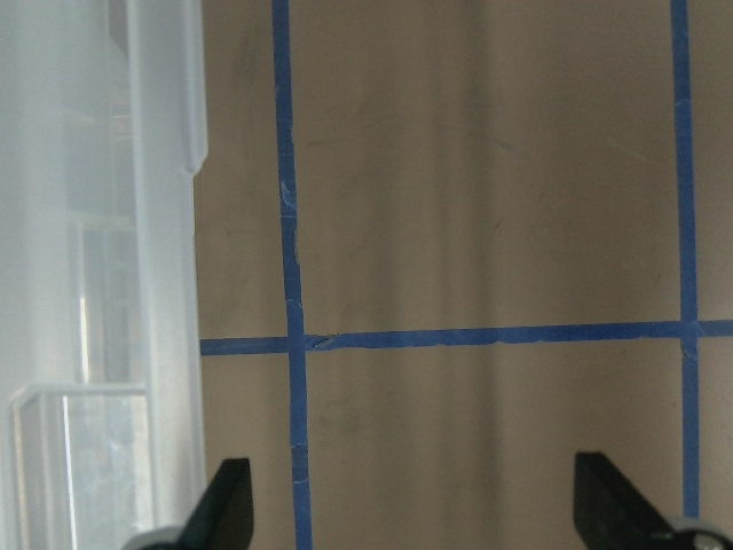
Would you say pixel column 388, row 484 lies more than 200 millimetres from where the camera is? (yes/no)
Yes

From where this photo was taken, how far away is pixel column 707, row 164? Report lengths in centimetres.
31.8 centimetres

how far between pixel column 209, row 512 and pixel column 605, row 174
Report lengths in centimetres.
29.2 centimetres

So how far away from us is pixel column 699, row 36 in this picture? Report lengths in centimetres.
31.5 centimetres

